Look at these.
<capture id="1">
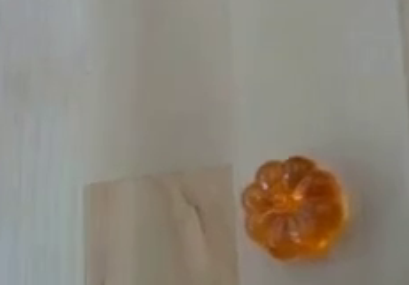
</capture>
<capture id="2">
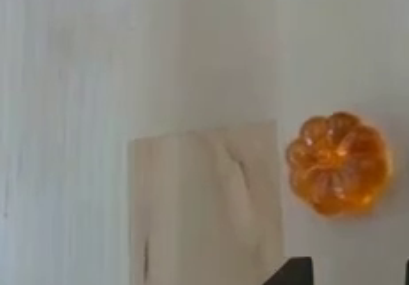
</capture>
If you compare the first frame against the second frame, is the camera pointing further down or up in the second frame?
down

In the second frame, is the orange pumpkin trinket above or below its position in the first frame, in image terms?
above

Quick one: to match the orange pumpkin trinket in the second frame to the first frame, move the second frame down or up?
down

